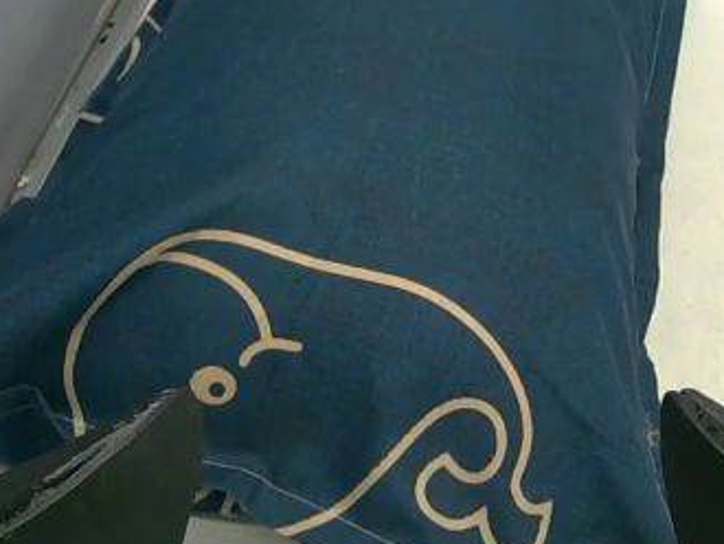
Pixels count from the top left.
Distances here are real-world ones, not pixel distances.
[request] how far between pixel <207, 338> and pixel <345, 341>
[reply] 56 millimeters
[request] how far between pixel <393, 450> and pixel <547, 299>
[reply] 94 millimeters
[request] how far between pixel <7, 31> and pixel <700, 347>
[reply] 493 millimeters
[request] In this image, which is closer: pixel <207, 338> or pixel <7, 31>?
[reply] pixel <207, 338>
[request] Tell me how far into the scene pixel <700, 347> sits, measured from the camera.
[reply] 568 millimeters
